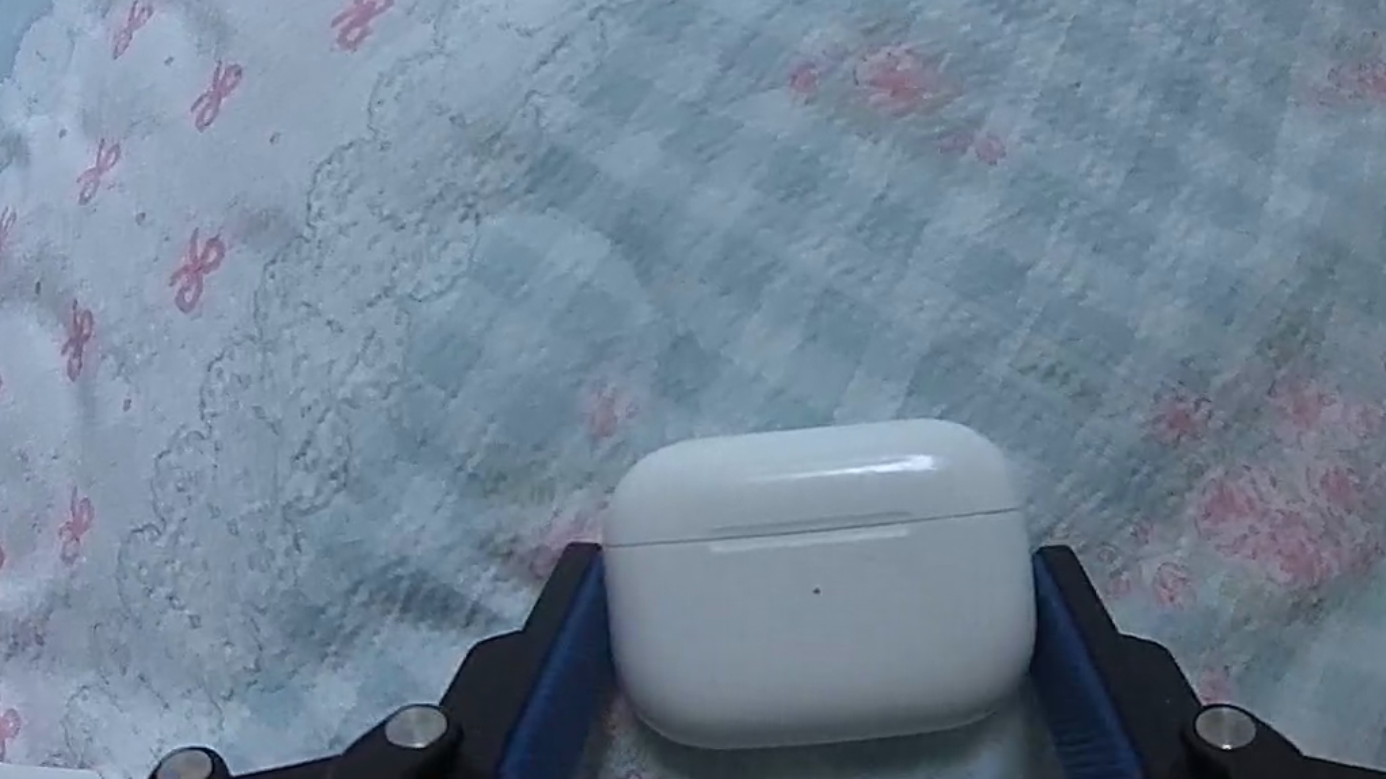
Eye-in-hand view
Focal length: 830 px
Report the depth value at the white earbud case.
~9.9 cm.
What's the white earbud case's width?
~5.4 cm.
